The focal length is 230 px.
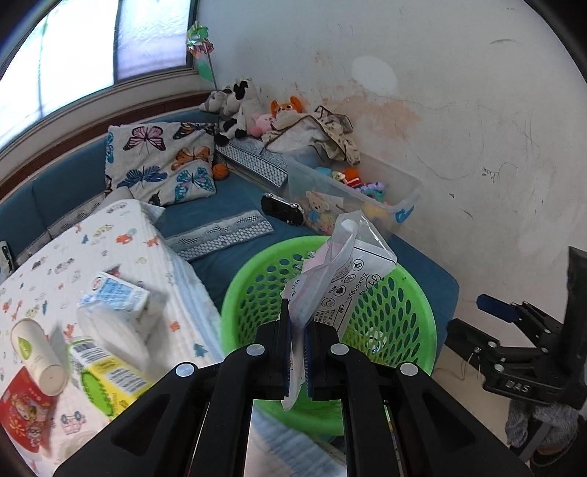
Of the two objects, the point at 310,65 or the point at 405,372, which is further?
the point at 310,65

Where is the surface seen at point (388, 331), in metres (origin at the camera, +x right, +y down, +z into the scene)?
(0.159, 0.135, 0.334)

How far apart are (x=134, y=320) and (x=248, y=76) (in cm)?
136.2

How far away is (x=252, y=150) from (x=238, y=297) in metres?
0.904

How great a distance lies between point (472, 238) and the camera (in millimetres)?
629

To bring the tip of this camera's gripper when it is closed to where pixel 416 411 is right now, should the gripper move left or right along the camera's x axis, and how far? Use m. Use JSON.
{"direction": "right", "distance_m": 0.033}

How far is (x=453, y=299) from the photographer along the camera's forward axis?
0.652 metres

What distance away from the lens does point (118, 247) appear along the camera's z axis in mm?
302

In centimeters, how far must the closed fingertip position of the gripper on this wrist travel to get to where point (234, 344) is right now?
11.9

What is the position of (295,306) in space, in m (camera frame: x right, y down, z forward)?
(0.001, 0.027, 0.104)

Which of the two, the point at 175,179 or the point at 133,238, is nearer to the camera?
the point at 133,238

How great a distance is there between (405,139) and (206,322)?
818 mm

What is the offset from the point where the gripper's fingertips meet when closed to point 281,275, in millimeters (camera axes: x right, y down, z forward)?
(-17, 4, 214)

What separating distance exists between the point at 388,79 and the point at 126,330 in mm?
948

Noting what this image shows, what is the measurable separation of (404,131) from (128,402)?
36.60 inches

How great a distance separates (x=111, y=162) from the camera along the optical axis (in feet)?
2.436

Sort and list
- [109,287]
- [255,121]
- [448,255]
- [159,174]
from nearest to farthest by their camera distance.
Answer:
[109,287] < [448,255] < [159,174] < [255,121]

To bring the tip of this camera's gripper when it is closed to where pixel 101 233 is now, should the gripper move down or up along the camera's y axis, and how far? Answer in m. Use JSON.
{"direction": "up", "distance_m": 0.066}

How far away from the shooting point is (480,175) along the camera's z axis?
1.707 ft

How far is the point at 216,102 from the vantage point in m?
1.020

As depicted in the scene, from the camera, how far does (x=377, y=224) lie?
0.628 m

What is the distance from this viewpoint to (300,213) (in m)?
0.799

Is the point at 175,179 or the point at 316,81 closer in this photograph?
the point at 316,81

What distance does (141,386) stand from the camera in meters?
0.126

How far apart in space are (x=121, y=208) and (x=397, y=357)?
1.935 ft

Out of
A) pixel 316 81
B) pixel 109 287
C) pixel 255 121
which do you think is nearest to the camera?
pixel 109 287

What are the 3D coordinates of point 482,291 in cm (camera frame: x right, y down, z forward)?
(76.0, 16.8, 65.5)
